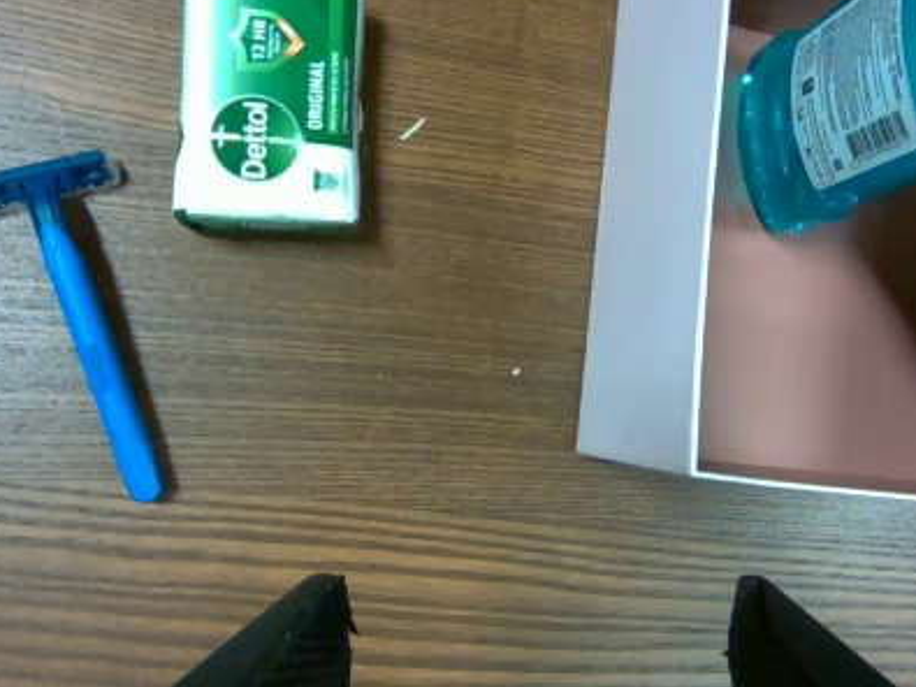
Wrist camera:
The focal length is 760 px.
The forward offset of the teal bottle from the gripper's fingertips along the gripper's pointing direction is eighteen centimetres.
To line the gripper up with the teal bottle in its own frame, it must move three centimetres up.
Getting the TCP in line with the blue razor takes sixteen centimetres left and one centimetre up.
To grasp the teal bottle, the jaws have to slide right.
Along where the gripper points, the separation between its tips and the blue razor is sixteen centimetres.
